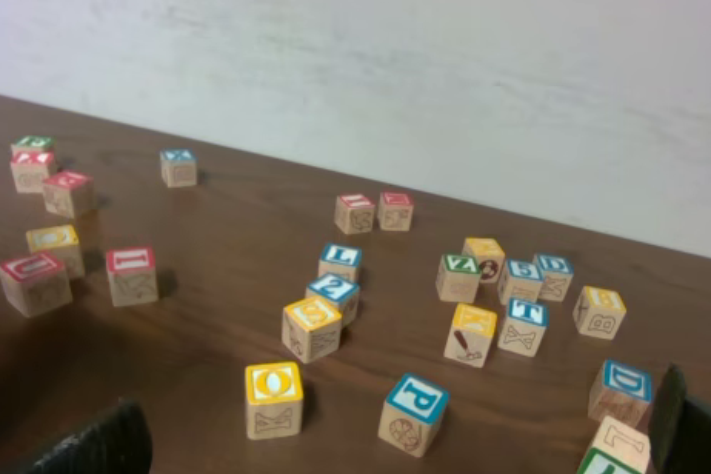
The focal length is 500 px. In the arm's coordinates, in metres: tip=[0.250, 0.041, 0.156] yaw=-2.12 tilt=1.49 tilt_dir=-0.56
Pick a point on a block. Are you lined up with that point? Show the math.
Block: pixel (417, 400)
Spot straight below the gripper: below the picture
Gap right in the picture ~ 0.027 m
Gap up in the picture ~ 0.143 m
Picture right, in the arm's axes = (cos(yaw), sin(yaw)) = (cos(-2.12), sin(-2.12)) = (-0.522, -0.853)
Picture up, in the arm's axes = (-sin(yaw), cos(yaw)) = (0.853, -0.522)
Move = gap right * picture right + gap up * picture up = 0.027 * (-0.522, -0.853) + 0.143 * (0.853, -0.522) = (0.108, -0.098) m
Goal = tip + move = (0.250, 0.041) + (0.108, -0.098) = (0.358, -0.057) m
Length of the move = sqrt(0.108**2 + (-0.098)**2) = 0.146 m
Lined up (within 0.02 m)? 0.146 >= 0.02, so no
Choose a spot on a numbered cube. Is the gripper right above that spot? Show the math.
Numbered cube: pixel (619, 451)
Spot straight below the gripper: below the picture
Gap right in the picture ~ 0.143 m
Gap up in the picture ~ 0.129 m
Picture right, in the arm's axes = (cos(yaw), sin(yaw)) = (cos(-2.12), sin(-2.12)) = (-0.522, -0.853)
Picture up, in the arm's axes = (-sin(yaw), cos(yaw)) = (0.853, -0.522)
Move = gap right * picture right + gap up * picture up = 0.143 * (-0.522, -0.853) + 0.129 * (0.853, -0.522) = (0.035, -0.189) m
Goal = tip + move = (0.250, 0.041) + (0.035, -0.189) = (0.285, -0.148) m
Length of the move = sqrt(0.035**2 + (-0.189)**2) = 0.192 m
Lined up (within 0.02 m)? 0.192 >= 0.02, so no
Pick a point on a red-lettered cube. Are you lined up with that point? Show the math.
Red-lettered cube: pixel (133, 282)
Spot straight below the gripper: below the picture
Gap right in the picture ~ -0.173 m
Gap up in the picture ~ 0.232 m
Picture right, in the arm's axes = (cos(yaw), sin(yaw)) = (cos(-2.12), sin(-2.12)) = (-0.522, -0.853)
Picture up, in the arm's axes = (-sin(yaw), cos(yaw)) = (0.853, -0.522)
Move = gap right * picture right + gap up * picture up = -0.173 * (-0.522, -0.853) + 0.232 * (0.853, -0.522) = (0.288, 0.026) m
Goal = tip + move = (0.250, 0.041) + (0.288, 0.026) = (0.538, 0.067) m
Length of the move = sqrt(0.288**2 + 0.026**2) = 0.289 m
Lined up (within 0.02 m)? 0.289 >= 0.02, so no
